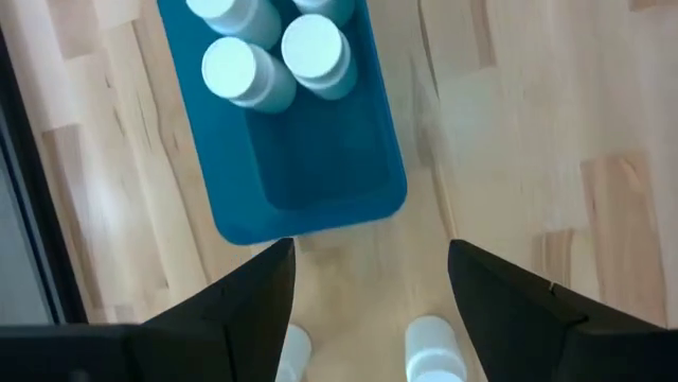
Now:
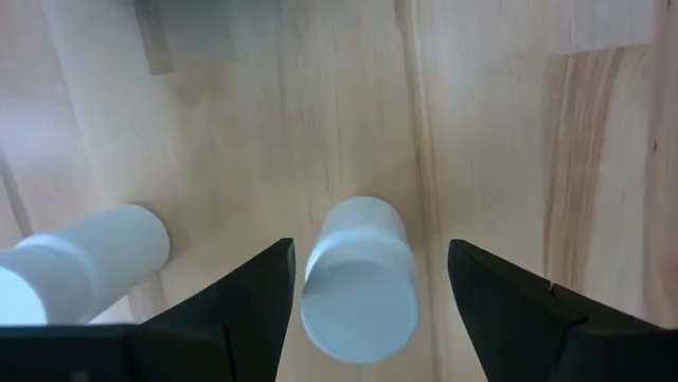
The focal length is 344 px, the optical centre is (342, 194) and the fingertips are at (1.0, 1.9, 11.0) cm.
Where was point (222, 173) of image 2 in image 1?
[343, 304]
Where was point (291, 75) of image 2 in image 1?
[383, 252]
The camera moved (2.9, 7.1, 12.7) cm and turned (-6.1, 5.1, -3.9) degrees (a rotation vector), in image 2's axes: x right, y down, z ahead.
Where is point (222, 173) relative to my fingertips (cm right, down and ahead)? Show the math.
Same point in image 1: (343, 304)
Lens distortion: small
Corrected for the turn = (343, 304) rotated by (6.1, -5.1, 3.9) degrees = (307, 264)
Parallax in y = 264 - 173 = 91 px
Pixels from centre = 264 - 194 = 70 px
Depth = (focal length * move down - pixels from centre * move ahead) / parallax = (344 * 7.1 - 70 * 12.7) / 91 = (2442.4 - 889) / 91 = 1553.4 / 91 = 17.1 cm
Right of the camera = (x - centre x) * depth / focal length = (222 - 342) * 17.1 / 344 = -6.0 cm
Down from the camera = (y - centre y) * depth / focal length = (173 - 194) * 17.1 / 344 = -1.0 cm
From the fingertips = (right, down, depth) - fingertips = (-6.0, -1.0, 17.1) - (1.0, 1.9, 11.0) = (-7.0, -2.9, 6.1) cm
Between the fingers? no
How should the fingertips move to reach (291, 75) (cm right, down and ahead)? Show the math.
Same point in image 1: (383, 252)
Lens distortion: small
Corrected for the turn = (383, 252) rotated by (6.1, -5.1, 3.9) degrees = (349, 216)
Parallax in y = 216 - 75 = 141 px
Pixels from centre = 216 - 194 = 22 px
Depth = (focal length * move down - pixels from centre * move ahead) / parallax = (344 * 7.1 - 22 * 12.7) / 141 = (2442.4 - 279.4) / 141 = 2163 / 141 = 15.3 cm
Right of the camera = (x - centre x) * depth / focal length = (291 - 342) * 15.3 / 344 = -2.3 cm
Down from the camera = (y - centre y) * depth / focal length = (75 - 194) * 15.3 / 344 = -5.3 cm
From the fingertips = (right, down, depth) - fingertips = (-2.3, -5.3, 15.3) - (1.0, 1.9, 11.0) = (-3.3, -7.2, 4.3) cm
Between the fingers? no
